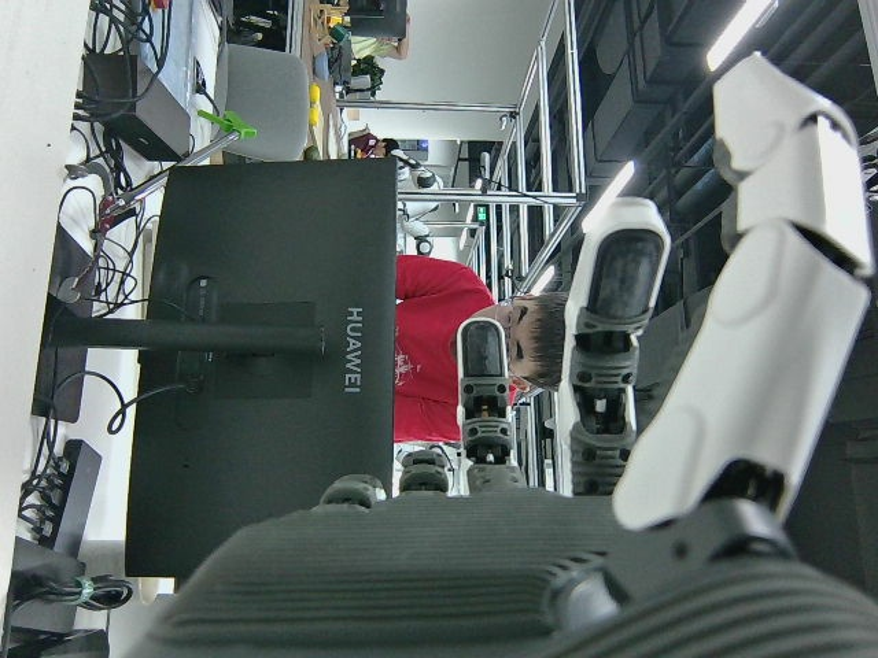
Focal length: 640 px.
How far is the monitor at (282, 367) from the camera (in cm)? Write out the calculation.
Real size ≈ 32.2 cm
Edges: (141, 365), (392, 370)
Size in the image = √((392 - 141)² + (370 - 365)²) = 251 px
Depth = focal length × real size / size in the image = 640 × 32.2 / 251 = 82.1 cm
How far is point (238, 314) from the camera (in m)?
0.805
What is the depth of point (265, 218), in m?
0.842
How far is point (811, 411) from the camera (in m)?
0.097
